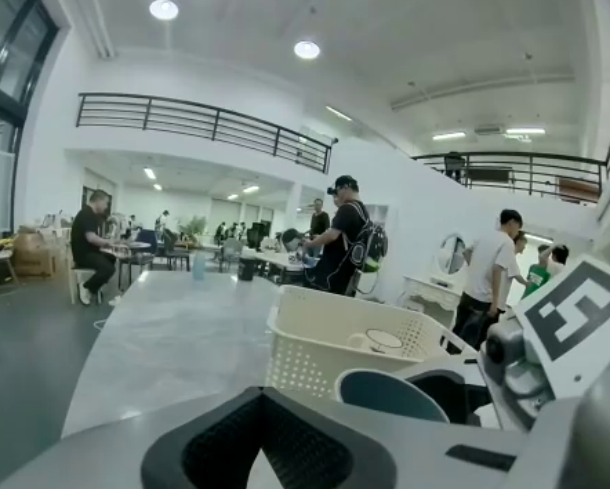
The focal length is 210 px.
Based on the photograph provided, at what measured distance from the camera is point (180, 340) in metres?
0.354

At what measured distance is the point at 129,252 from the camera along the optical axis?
2034 mm

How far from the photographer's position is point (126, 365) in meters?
0.230

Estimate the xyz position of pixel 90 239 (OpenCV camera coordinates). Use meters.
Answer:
(-2.083, -0.164, 1.426)

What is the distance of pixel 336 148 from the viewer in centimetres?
502.4

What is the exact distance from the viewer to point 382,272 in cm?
370.9

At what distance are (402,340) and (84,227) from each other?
101.65 inches

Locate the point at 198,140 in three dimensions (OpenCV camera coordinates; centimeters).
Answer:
(-211.3, -229.6, 393.4)

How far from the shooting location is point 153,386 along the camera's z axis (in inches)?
8.39

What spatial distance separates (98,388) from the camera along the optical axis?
0.160 metres

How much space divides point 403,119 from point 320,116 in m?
2.483

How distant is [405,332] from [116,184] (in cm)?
643.0

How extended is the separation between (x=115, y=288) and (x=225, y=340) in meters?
2.836

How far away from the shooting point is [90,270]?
4.681 feet

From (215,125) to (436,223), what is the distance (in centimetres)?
455.5

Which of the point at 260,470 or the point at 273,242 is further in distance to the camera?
the point at 273,242

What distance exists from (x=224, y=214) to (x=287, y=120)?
286.7 cm

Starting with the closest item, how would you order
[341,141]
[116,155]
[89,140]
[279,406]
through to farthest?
[279,406], [89,140], [116,155], [341,141]

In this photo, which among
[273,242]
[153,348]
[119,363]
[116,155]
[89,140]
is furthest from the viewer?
[116,155]

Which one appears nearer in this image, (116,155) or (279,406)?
(279,406)

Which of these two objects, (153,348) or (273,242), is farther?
(273,242)

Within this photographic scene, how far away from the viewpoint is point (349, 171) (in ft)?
15.113

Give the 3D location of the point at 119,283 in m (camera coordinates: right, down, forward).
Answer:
(-2.326, 0.406, 1.963)
